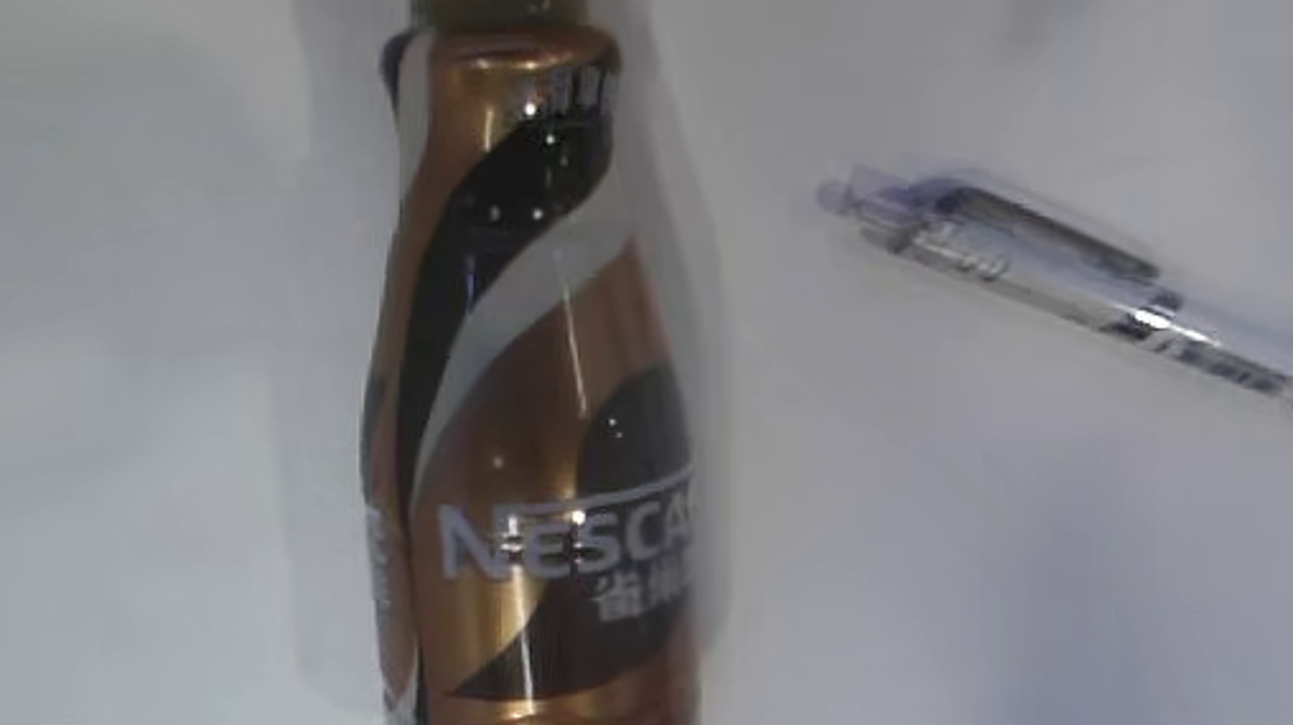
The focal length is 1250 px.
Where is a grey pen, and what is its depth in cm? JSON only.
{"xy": [976, 235], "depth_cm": 22.6}
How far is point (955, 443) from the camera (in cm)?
24.6
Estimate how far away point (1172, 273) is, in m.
0.235
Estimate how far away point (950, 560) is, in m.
0.255
